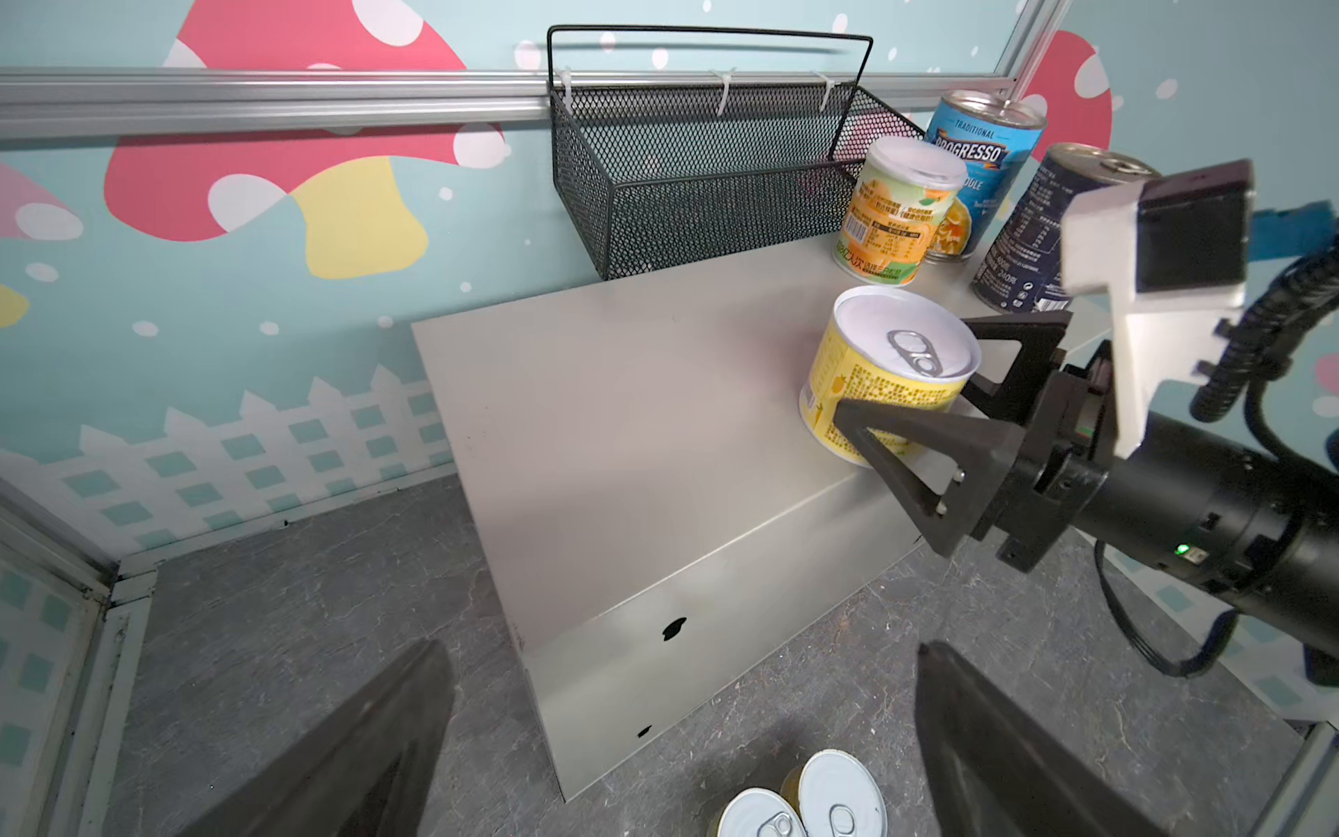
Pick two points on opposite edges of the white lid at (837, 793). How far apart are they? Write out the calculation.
Real size ≈ 7.3 cm
Edges: (798, 793), (880, 793)
Size in the image = 880 - 798 = 82 px
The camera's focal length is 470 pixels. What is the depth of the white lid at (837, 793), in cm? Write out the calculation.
Depth = focal length · real size / size in the image = 470 · 7.3 / 82 = 41.8 cm
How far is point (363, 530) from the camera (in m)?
0.563
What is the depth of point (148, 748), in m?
0.410
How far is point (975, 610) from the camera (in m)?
0.592
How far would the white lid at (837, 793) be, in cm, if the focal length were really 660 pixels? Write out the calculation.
Depth = focal length · real size / size in the image = 660 · 7.3 / 82 = 58.8 cm
